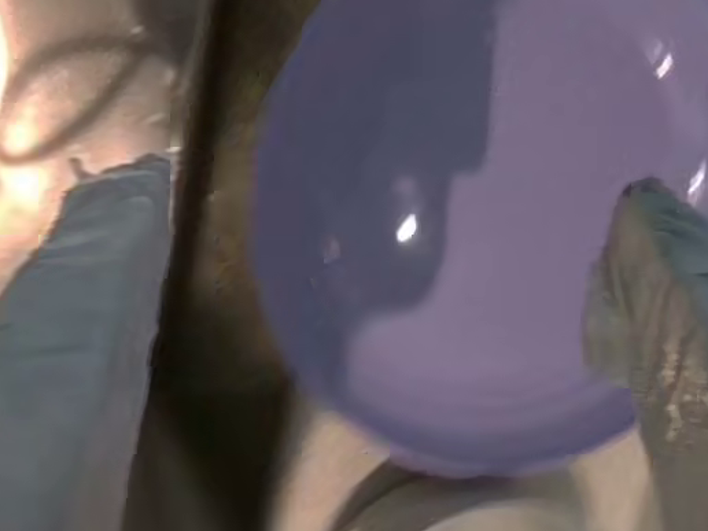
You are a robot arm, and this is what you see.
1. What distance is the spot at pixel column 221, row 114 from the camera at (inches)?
18.1 inches.
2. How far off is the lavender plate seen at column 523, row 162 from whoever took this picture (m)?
0.332 metres.
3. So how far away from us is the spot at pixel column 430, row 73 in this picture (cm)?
30.7 centimetres.
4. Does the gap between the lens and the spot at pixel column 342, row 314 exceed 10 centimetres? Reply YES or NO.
YES.
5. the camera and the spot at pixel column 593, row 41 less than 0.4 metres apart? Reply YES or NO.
YES.
